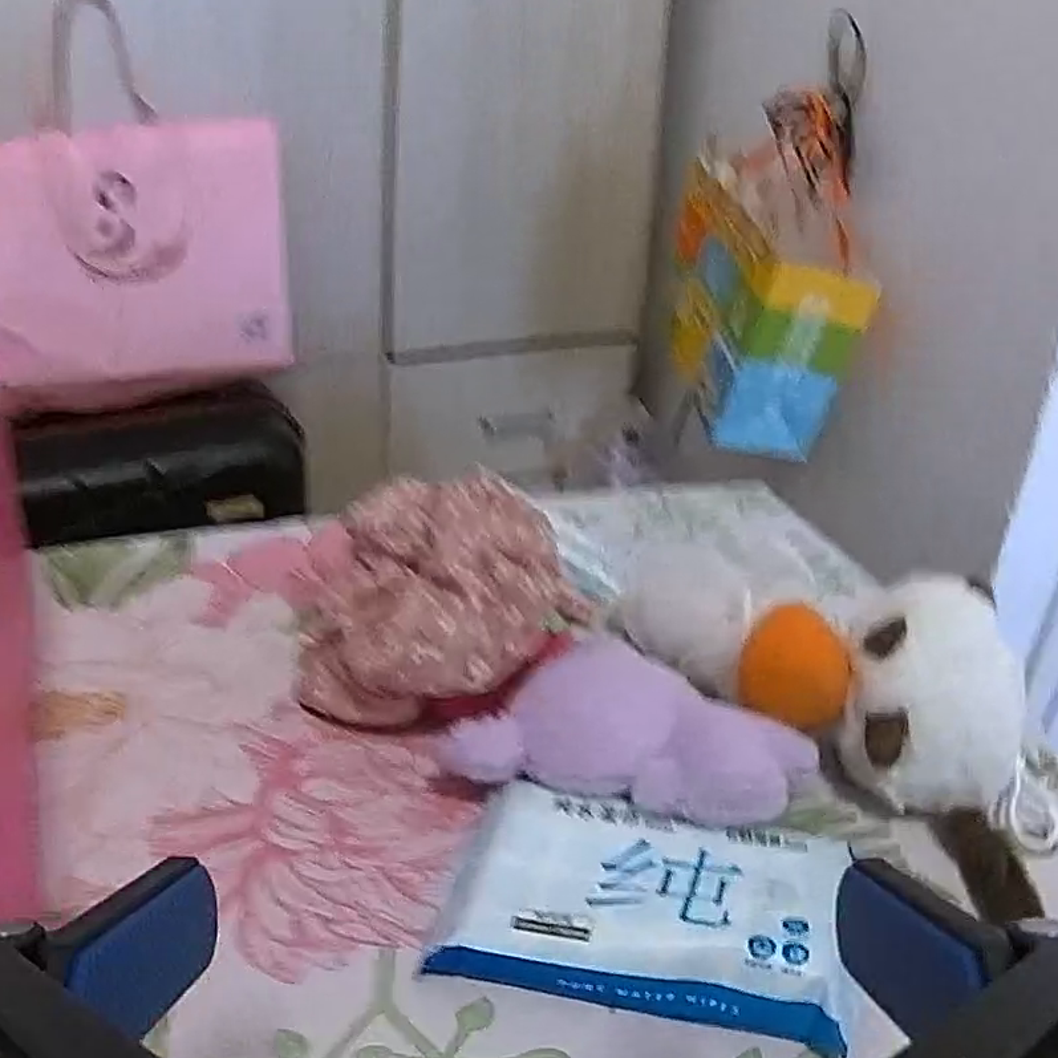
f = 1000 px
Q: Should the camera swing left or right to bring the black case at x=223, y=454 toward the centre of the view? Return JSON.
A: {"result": "left"}
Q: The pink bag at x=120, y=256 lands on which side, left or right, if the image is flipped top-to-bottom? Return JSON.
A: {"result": "left"}
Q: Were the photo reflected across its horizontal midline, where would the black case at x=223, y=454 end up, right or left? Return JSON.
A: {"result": "left"}
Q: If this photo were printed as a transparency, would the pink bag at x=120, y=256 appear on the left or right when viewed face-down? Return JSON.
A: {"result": "right"}
